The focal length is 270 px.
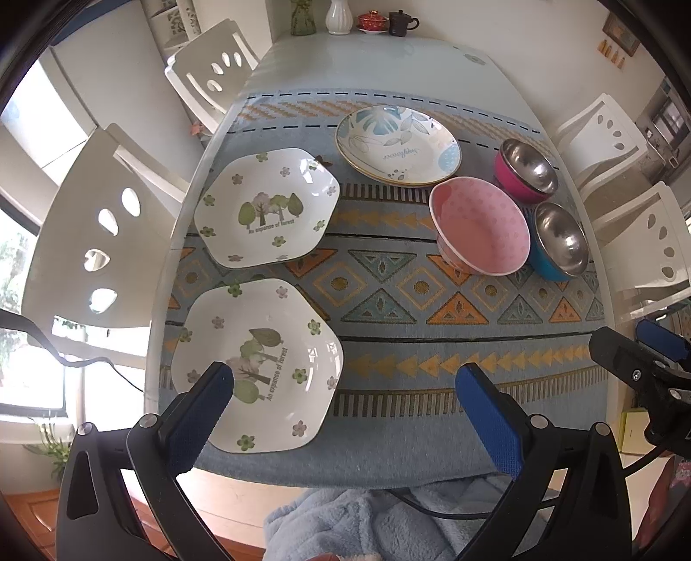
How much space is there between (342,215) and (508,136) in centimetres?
42.8

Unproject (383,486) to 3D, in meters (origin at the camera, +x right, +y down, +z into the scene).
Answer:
(0.046, 0.222, 0.231)

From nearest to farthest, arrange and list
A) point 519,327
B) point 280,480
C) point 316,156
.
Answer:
point 280,480
point 519,327
point 316,156

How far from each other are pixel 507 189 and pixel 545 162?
109 mm

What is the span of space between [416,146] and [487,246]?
0.197 m

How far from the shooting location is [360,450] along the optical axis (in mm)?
247

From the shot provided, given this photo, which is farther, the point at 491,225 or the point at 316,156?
the point at 316,156

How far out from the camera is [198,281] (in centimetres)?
30.7

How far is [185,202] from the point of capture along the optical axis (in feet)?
1.141

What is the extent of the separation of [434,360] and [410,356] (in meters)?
0.029

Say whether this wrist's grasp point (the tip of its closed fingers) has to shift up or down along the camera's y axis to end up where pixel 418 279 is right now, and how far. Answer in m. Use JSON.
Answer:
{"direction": "up", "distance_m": 0.043}

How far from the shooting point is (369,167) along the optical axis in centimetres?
35.6

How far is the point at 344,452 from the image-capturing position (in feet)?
0.806

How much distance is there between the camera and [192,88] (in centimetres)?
37.3

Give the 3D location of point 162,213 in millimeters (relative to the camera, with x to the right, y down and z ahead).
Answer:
(-331, -135, 392)

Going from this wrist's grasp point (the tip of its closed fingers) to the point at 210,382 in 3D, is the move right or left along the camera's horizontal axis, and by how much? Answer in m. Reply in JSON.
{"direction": "left", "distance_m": 0.051}

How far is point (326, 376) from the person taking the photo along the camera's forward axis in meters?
0.251

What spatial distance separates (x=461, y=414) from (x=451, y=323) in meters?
0.109

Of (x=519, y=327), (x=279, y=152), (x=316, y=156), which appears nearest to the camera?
(x=519, y=327)

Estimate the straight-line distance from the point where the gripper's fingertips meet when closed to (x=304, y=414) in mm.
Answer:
149

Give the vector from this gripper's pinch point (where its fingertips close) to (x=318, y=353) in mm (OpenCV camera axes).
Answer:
(-25, 34, 134)

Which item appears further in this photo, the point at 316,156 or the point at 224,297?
the point at 316,156

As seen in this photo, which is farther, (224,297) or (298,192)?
(298,192)

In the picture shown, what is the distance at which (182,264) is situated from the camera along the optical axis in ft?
1.029

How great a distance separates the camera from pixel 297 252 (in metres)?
0.289

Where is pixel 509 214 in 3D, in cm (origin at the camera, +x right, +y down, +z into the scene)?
(21.9, -9.5, 28.9)

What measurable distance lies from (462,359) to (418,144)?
335 mm
